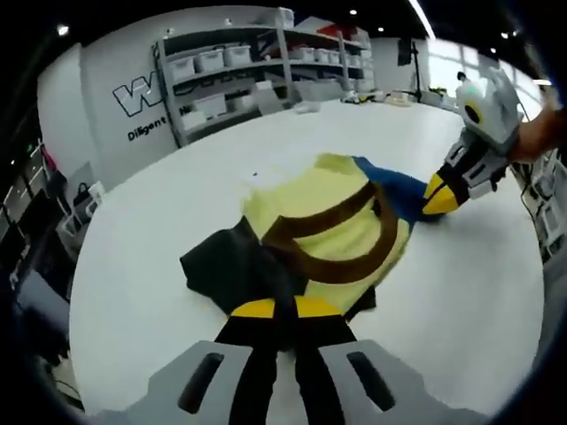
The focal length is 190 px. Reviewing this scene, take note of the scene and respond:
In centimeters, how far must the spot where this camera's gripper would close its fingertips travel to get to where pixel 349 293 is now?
5.4

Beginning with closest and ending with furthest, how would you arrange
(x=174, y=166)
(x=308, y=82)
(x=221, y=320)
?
(x=221, y=320)
(x=174, y=166)
(x=308, y=82)

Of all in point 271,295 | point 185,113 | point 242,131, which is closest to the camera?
point 271,295

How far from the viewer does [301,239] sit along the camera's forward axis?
0.562 ft

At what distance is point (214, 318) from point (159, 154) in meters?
2.426

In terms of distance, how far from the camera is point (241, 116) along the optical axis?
7.506 feet

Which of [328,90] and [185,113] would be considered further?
[185,113]

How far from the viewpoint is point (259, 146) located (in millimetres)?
503

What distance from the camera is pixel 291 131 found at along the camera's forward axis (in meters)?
0.582

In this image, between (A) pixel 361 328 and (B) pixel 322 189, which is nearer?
(A) pixel 361 328

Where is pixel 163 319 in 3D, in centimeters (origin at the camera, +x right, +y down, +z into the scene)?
(-13.2, 11.4, 14.4)

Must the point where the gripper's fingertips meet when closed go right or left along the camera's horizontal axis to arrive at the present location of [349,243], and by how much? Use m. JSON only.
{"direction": "right", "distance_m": 0.059}

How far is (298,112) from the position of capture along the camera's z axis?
2.816 feet

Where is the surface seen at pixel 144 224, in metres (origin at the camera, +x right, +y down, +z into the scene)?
(-0.275, 0.023, 0.287)

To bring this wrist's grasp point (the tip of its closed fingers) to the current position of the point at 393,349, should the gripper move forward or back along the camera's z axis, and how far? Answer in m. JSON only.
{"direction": "back", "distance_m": 0.021}

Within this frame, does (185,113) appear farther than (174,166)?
Yes

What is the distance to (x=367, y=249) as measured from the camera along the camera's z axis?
159 millimetres

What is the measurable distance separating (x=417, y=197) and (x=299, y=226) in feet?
0.534

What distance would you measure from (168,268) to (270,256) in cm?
16.3

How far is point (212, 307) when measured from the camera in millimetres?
157

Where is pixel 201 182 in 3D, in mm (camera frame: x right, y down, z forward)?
(-187, -65, 379)

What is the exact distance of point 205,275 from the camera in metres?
0.147

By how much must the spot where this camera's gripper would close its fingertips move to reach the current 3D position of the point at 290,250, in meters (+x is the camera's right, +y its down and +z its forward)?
(0.005, -0.022, 0.017)

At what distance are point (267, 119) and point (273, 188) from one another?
689mm

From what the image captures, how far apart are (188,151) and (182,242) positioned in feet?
1.776

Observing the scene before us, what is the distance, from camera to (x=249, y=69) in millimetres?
1983

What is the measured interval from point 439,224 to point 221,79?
9.216 feet
